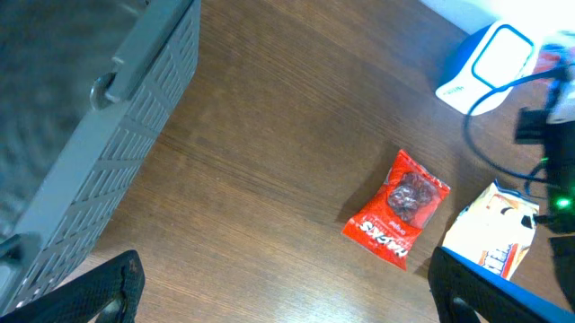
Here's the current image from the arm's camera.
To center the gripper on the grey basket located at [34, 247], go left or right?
From what I can see, left.

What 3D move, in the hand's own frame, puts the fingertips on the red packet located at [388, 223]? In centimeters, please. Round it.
You'd move 15cm right, 21cm down and 29cm forward.

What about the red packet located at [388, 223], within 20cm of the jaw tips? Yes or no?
No.

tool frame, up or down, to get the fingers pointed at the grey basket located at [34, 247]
Move down.

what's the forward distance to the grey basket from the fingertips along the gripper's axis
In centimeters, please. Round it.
4cm more.

